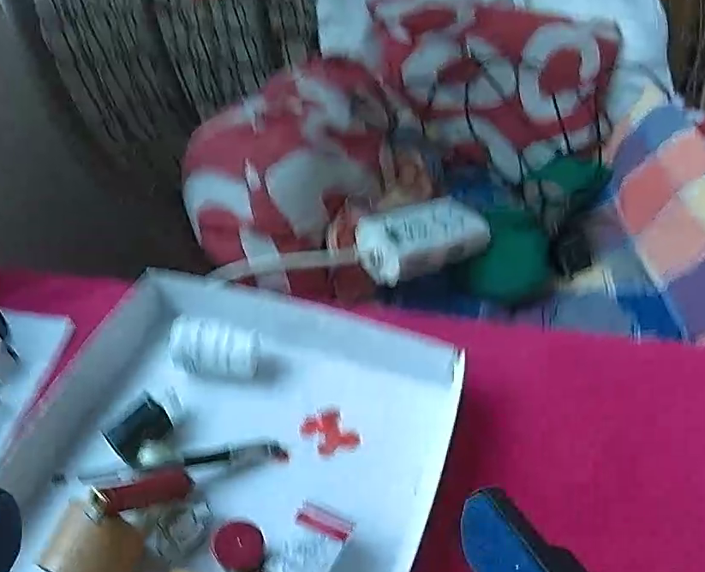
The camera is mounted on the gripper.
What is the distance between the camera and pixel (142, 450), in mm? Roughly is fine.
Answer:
about 313 mm
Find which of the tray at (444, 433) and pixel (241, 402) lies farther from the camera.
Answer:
pixel (241, 402)
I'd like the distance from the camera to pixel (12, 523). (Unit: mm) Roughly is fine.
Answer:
about 84 mm
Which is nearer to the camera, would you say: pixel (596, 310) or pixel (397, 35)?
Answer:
pixel (596, 310)
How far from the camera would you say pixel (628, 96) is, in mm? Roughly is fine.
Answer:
about 663 mm
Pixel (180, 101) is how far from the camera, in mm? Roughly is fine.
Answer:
about 554 mm
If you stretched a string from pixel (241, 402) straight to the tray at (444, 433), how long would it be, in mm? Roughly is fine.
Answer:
about 145 mm
